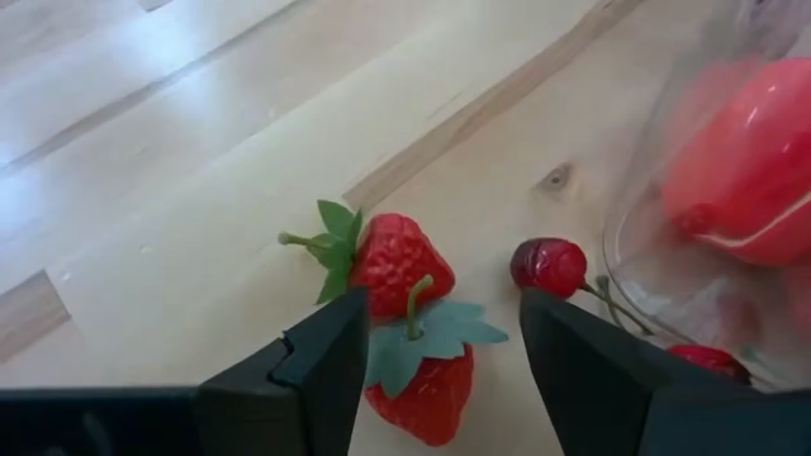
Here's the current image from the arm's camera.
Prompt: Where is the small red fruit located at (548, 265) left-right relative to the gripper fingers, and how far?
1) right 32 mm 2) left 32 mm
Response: 1) right 32 mm

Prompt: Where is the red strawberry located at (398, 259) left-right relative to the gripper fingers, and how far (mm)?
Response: Left 13 mm

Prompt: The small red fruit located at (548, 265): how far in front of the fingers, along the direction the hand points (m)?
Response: 0.017 m

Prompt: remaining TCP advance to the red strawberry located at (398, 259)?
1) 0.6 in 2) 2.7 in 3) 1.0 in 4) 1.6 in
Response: 1) 0.6 in

